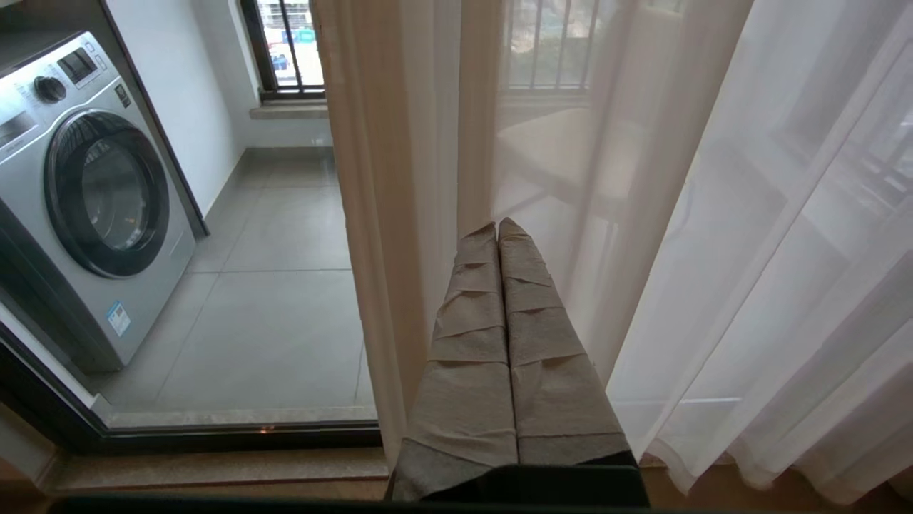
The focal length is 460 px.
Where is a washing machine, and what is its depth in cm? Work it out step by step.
Position in the image: (93, 218)
Edges: (95, 39), (98, 370)
Span in the image = sqrt((98 - 95)^2 + (370 - 39)^2) = 331 px
Real span: about 96.8 cm
Depth = focal length * real span / span in the image = 460 * 96.8 / 331 = 134.5 cm
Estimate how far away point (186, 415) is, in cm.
131.9
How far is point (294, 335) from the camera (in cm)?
153.0
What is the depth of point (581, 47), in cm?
47.3
